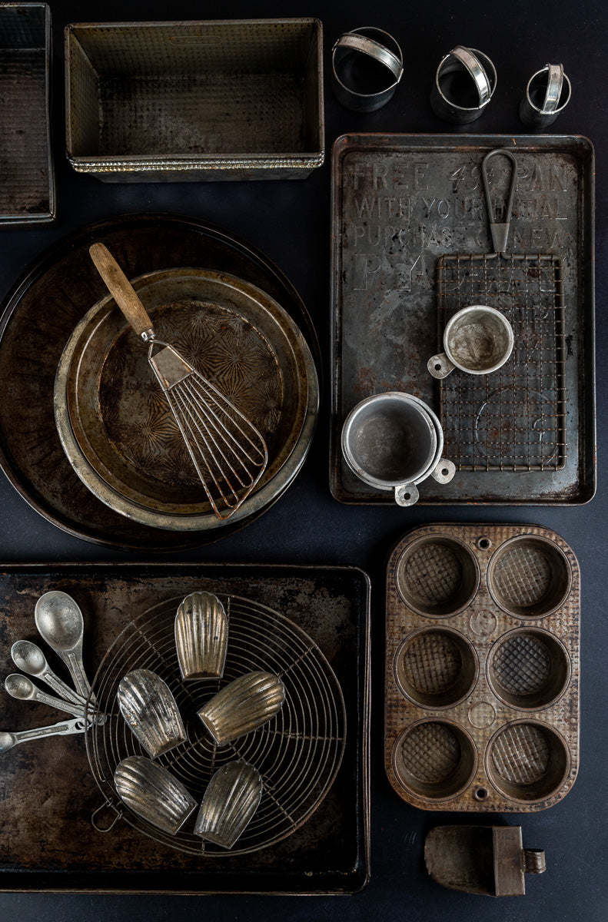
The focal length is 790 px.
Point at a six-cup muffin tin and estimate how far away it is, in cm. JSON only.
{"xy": [482, 668], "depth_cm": 71.7}
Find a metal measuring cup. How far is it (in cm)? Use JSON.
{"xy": [395, 444], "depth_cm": 70.3}
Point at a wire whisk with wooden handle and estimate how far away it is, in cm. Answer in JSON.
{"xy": [194, 406], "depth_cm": 70.2}
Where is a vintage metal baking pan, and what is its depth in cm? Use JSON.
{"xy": [410, 309], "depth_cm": 72.5}
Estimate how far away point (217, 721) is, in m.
0.672
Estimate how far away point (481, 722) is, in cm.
71.6
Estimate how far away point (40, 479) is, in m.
0.721
